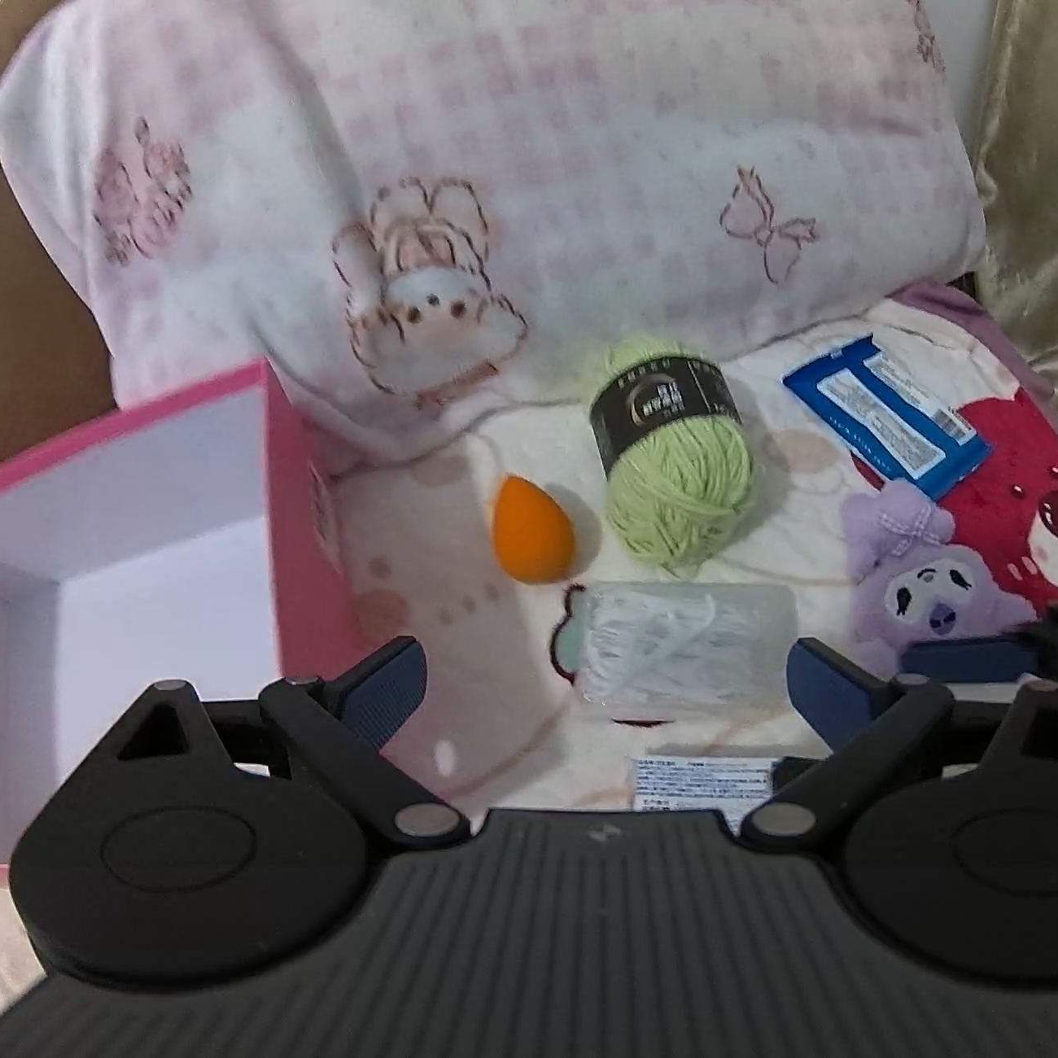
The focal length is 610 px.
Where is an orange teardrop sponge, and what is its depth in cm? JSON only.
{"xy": [533, 534], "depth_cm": 26.8}
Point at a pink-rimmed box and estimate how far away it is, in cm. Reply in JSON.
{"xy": [167, 538], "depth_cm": 28.1}
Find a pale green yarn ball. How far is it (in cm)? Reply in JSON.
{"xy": [682, 487], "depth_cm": 25.1}
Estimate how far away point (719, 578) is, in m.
0.290
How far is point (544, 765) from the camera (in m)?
0.239
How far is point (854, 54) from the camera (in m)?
0.285
